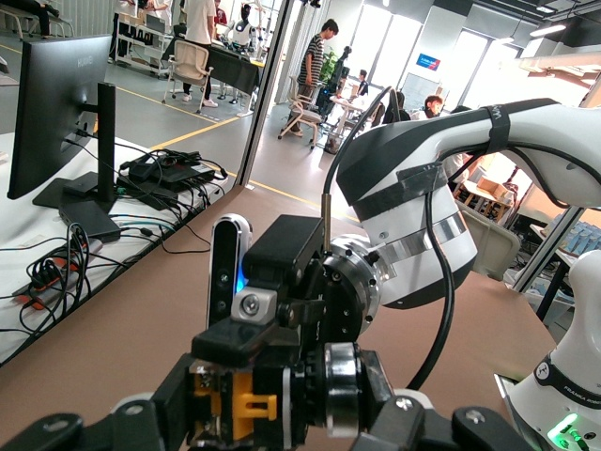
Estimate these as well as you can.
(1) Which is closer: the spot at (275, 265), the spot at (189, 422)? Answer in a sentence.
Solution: Looking at the spot at (275, 265) and the spot at (189, 422), the camera sits closer to the spot at (189, 422).
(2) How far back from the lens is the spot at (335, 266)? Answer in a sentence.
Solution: Relative to the camera, the spot at (335, 266) sits at a depth of 32 cm.
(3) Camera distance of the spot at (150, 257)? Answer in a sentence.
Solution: The spot at (150, 257) has a depth from the camera of 94 cm.
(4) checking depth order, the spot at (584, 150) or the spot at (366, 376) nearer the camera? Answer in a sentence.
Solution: Of the spot at (584, 150) and the spot at (366, 376), the one in front from the camera's view is the spot at (366, 376).
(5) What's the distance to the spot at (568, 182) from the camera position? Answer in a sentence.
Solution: The estimated depth of the spot at (568, 182) from the camera is 37 cm.
